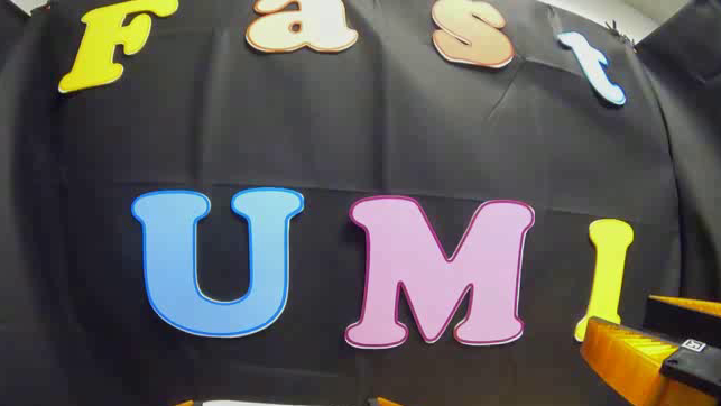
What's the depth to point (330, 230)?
0.62 m
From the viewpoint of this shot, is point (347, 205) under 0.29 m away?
No
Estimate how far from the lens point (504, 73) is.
0.73 m
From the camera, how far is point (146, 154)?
0.59 m
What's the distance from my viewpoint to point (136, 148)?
0.59 m
